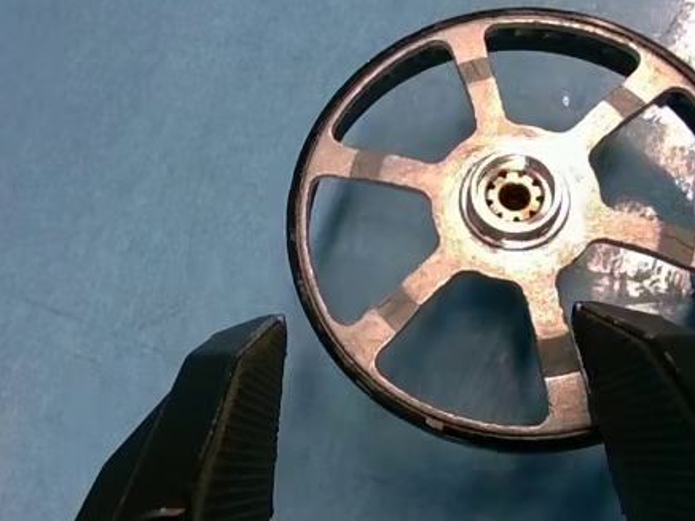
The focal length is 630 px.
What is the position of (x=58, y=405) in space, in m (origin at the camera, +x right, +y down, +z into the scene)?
(-0.068, 0.034, 0.150)

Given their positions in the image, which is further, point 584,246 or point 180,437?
point 584,246

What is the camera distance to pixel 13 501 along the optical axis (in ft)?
0.478

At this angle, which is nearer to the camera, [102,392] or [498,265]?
[498,265]

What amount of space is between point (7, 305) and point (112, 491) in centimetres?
11.3

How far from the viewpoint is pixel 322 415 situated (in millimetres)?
131

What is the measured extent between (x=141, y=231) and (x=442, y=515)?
0.315 ft

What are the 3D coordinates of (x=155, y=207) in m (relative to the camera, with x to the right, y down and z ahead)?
(-0.048, -0.013, 0.158)

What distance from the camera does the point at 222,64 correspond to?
164 mm

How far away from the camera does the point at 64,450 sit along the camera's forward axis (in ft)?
0.479

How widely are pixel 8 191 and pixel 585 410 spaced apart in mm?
154

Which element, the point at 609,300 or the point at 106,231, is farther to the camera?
the point at 106,231

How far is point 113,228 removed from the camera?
0.159 meters

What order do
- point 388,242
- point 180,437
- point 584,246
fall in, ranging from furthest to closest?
1. point 388,242
2. point 584,246
3. point 180,437

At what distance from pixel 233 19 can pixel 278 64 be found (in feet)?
0.069

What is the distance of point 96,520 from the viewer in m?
0.065

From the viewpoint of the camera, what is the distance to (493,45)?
115mm

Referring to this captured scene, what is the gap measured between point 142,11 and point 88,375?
0.101m

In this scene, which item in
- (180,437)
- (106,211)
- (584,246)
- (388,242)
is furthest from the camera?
(106,211)

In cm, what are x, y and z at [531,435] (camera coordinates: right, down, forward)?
(3.0, 2.9, 10.1)

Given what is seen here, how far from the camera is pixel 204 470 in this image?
0.067m

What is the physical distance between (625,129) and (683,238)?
0.128 ft

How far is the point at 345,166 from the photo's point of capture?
0.115 metres
